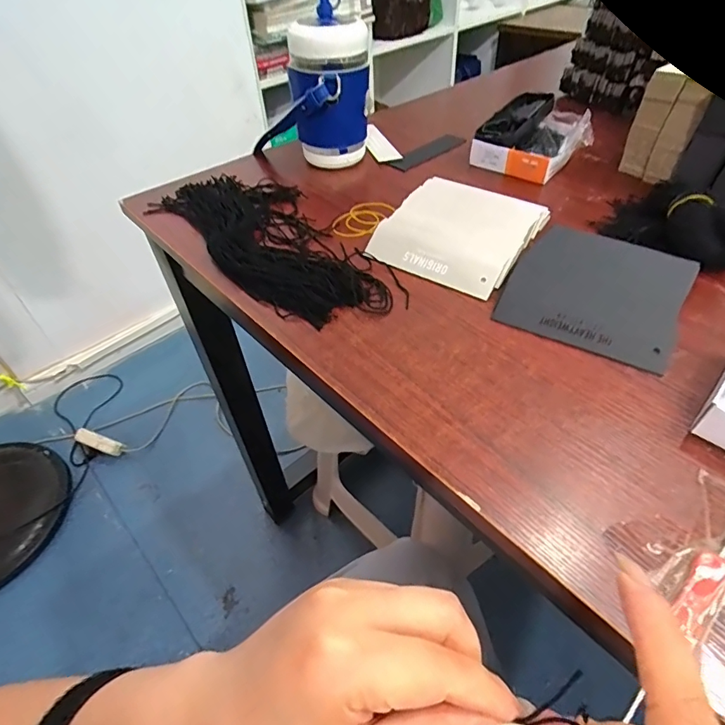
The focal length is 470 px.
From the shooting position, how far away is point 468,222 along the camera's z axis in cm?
43.6

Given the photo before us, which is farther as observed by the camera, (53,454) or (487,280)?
(53,454)

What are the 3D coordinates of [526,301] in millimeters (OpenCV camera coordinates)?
(133, -49, 377)

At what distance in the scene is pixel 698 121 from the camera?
0.475 m

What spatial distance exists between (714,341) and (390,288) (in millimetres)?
252

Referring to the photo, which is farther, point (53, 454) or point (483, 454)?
point (53, 454)

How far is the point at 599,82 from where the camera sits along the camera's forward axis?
27.56 inches

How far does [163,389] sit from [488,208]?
1179 millimetres

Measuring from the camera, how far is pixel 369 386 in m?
0.329

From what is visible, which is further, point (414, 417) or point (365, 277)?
point (365, 277)

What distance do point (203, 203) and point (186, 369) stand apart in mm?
978

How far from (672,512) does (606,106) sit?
67.7cm

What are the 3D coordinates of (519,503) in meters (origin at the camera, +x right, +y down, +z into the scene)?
(0.089, 0.080, 0.264)

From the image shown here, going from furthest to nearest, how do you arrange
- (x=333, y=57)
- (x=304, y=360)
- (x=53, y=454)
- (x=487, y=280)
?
(x=53, y=454), (x=333, y=57), (x=487, y=280), (x=304, y=360)

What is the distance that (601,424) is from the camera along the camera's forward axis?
0.993ft

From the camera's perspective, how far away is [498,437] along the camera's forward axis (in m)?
0.297

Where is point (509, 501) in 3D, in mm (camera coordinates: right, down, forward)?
(84, 79, 265)

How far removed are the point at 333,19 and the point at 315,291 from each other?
34.7 centimetres

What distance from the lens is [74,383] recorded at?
1.310 meters

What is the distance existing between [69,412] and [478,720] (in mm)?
1384

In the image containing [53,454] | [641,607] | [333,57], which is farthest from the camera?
[53,454]

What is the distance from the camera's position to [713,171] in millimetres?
491

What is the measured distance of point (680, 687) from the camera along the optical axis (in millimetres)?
121
